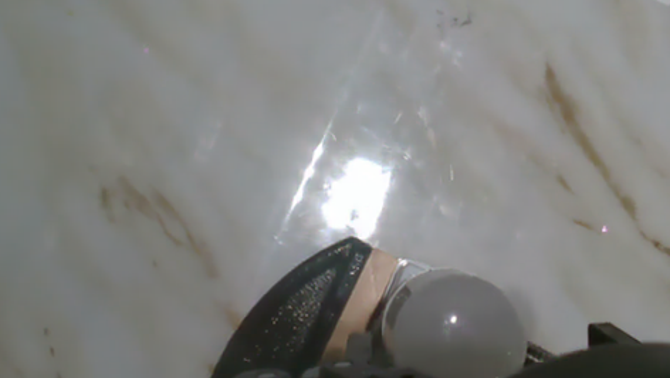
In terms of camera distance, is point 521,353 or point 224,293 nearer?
point 521,353

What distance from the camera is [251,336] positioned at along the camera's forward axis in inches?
12.45

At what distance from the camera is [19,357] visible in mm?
327

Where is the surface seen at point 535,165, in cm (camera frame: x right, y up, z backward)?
(11.0, 1.3, -34.8)

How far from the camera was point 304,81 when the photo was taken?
0.350 meters

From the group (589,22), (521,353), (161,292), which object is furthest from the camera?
(589,22)

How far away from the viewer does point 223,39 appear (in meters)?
0.352

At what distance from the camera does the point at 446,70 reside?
354mm

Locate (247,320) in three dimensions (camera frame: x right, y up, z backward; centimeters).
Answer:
(-4.4, -6.6, -32.6)

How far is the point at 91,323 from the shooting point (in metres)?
0.330

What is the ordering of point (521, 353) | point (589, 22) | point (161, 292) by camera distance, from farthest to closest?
1. point (589, 22)
2. point (161, 292)
3. point (521, 353)

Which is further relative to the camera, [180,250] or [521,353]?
[180,250]

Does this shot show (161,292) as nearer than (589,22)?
Yes

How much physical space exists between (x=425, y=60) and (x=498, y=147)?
2.48 inches

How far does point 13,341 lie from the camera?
328 mm

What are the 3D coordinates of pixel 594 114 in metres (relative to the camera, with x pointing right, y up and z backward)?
(0.145, 0.042, -0.352)

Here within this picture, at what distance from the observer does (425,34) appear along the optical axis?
1.168 feet

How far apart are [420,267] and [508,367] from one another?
97mm

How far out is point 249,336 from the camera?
317 mm

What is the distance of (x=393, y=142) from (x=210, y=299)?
12.6cm

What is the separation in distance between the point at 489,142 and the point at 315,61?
0.344ft

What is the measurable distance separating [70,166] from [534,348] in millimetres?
254

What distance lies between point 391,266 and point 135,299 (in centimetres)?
13.1
